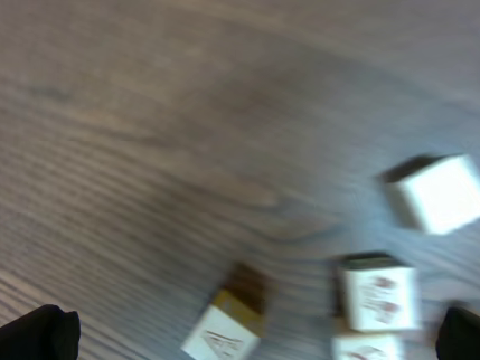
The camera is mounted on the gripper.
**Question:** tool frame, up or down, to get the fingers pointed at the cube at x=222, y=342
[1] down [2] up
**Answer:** 1

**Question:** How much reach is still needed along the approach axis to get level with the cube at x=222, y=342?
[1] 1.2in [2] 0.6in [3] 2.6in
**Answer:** 3

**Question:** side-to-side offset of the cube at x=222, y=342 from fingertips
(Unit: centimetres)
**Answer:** left 1.1cm

